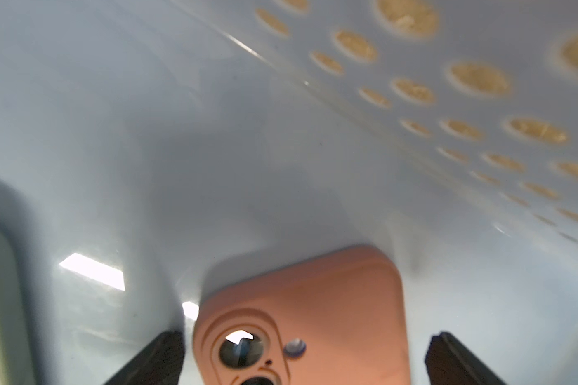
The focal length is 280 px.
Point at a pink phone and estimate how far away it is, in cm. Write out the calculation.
Position in the image: (302, 346)
Edges: (196, 359), (406, 342)
Apparent size = sqrt((406 - 196)**2 + (359 - 342)**2) = 211 px
Actual size ~ 7.0 cm
Depth = focal length * actual size / apparent size = 280 * 7.0 / 211 = 9.3 cm
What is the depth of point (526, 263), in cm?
11.1
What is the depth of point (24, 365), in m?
0.076
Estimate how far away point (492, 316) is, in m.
0.113
